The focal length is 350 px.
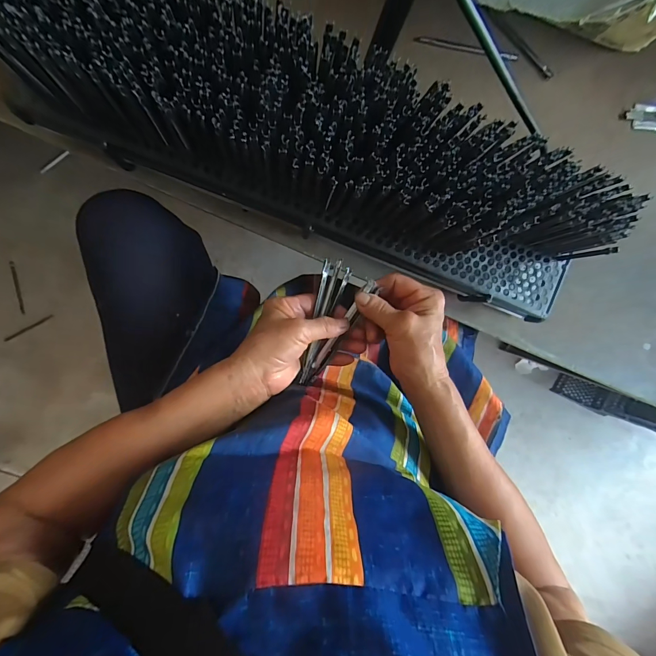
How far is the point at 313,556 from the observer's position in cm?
17.4

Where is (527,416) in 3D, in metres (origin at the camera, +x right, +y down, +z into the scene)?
(0.639, 0.285, 1.121)

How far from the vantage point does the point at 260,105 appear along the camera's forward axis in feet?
0.913

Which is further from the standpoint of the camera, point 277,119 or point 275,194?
point 275,194

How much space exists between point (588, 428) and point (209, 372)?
127.8cm

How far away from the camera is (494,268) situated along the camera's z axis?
0.409 metres

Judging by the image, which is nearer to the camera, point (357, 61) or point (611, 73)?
point (357, 61)

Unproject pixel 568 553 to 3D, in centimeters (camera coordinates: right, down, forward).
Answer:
(87.4, 81.9, 126.9)

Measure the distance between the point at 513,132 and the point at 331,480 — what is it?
1.087 feet

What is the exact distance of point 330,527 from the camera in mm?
193

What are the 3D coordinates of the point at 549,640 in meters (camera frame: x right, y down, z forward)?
(0.117, 0.165, 0.185)

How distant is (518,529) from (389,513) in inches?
6.82

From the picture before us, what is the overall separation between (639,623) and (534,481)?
72.9 cm

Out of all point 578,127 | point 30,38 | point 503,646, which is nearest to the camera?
point 503,646

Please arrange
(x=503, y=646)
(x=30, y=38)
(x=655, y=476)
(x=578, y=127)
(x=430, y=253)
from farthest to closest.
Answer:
(x=655, y=476) → (x=578, y=127) → (x=430, y=253) → (x=30, y=38) → (x=503, y=646)

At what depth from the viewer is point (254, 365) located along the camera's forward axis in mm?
309

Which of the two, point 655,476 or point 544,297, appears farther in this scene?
point 655,476

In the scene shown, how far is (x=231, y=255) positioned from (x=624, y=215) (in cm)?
82.1

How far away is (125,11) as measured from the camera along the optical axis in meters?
0.260

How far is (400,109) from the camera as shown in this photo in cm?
29.4

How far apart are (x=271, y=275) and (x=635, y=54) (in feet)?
2.552

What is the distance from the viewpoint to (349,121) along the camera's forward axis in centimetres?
28.9

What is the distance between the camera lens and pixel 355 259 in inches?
17.66
